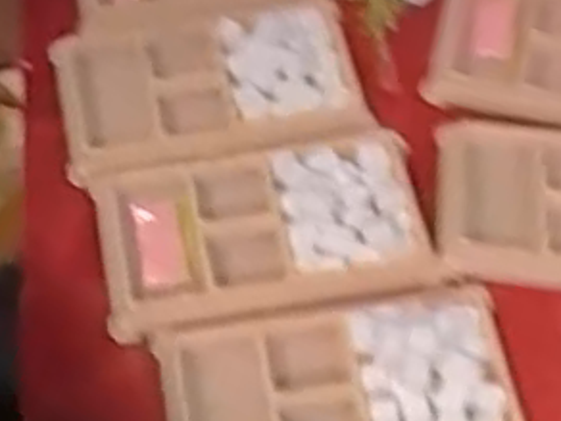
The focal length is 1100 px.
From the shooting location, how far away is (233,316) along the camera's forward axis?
44.8 centimetres

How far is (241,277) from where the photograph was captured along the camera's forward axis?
1.497 feet

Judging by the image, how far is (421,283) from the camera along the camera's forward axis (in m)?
0.46

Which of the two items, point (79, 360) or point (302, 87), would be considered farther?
point (302, 87)

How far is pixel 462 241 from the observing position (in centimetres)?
46.7

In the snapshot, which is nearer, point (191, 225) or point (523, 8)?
point (191, 225)

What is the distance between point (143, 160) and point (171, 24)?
0.08m

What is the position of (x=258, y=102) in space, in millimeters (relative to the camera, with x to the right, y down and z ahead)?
(-10, -49, 506)

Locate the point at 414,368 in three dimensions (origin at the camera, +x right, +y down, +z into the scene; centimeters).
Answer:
(5.2, 6.1, 42.7)

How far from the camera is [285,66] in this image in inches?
20.23

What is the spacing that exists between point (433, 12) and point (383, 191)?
4.43 inches

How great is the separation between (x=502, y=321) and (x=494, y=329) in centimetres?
1.3

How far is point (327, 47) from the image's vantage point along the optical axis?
0.52 m

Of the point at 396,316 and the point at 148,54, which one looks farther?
the point at 148,54

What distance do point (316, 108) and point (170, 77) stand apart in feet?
0.23

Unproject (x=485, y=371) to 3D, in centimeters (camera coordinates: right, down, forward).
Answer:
(7.9, 6.3, 42.7)

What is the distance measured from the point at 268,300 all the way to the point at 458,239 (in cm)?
8.6

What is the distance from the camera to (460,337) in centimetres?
43.5

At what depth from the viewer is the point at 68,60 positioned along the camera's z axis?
1.711 feet

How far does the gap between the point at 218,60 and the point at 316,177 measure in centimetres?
8.3

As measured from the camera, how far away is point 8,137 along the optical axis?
1.19 metres
